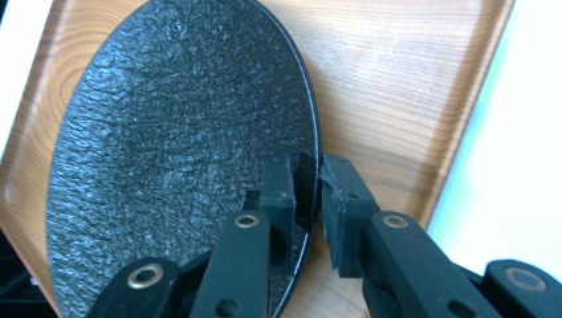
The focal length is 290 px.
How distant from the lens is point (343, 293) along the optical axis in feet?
0.373

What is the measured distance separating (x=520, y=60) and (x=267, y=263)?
0.110m

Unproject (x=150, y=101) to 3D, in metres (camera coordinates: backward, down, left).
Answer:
(-0.181, -0.036, 0.082)

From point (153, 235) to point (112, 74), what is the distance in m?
0.112

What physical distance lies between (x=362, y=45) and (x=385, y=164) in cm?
5.4

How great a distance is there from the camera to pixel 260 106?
5.45 inches

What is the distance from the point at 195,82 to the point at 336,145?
0.095 m

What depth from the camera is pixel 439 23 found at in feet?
0.370

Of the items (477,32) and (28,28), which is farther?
(28,28)

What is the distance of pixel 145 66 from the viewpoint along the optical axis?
7.21 inches

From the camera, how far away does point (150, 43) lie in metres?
0.180

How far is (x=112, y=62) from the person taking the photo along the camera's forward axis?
0.632 feet

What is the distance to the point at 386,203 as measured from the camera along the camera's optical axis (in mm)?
111

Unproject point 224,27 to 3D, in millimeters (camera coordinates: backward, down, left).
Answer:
(-154, -71, 30)

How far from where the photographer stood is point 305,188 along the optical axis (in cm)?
10.2

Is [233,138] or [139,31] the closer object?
[233,138]

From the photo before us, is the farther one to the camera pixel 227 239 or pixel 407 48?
pixel 407 48
